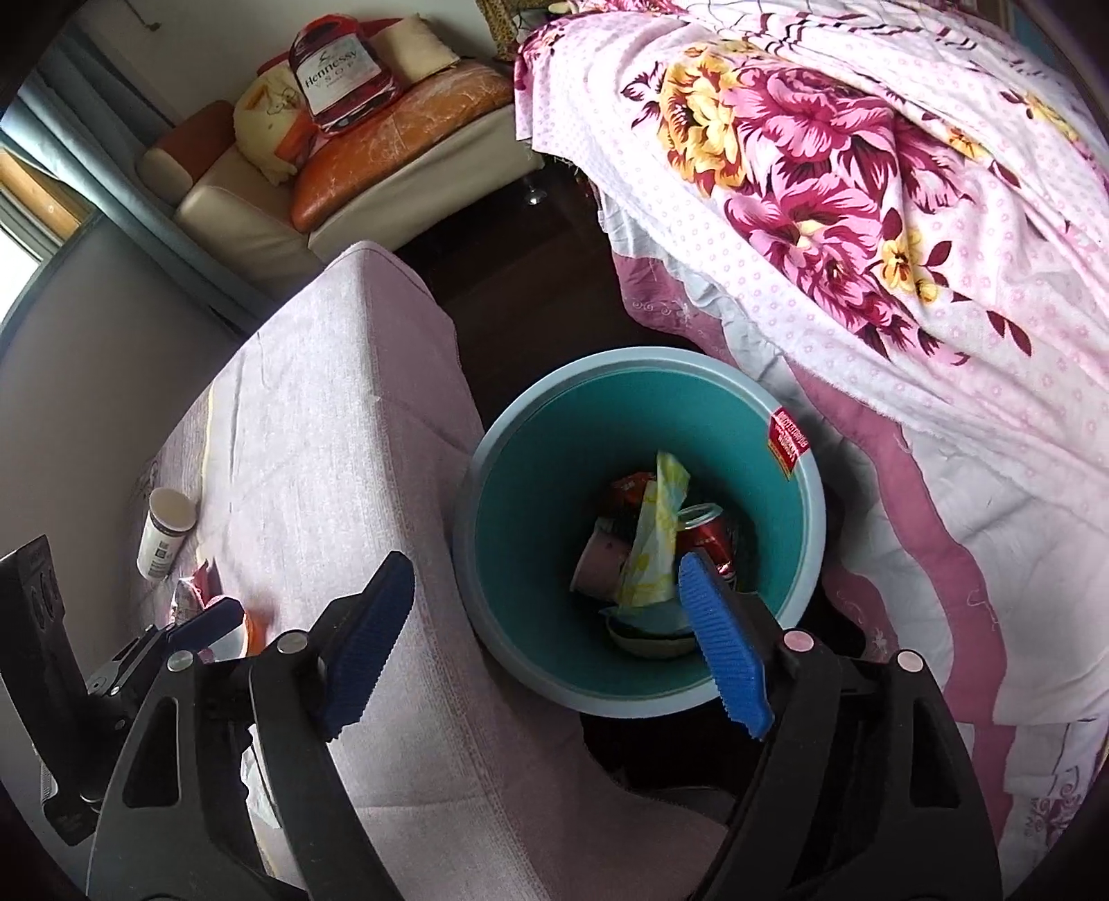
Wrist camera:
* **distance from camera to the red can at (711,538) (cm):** 34
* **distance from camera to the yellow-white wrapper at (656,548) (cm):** 35
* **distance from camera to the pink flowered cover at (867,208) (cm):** 14
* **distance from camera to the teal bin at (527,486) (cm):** 34
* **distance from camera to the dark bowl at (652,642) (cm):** 32
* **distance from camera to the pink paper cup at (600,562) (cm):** 38
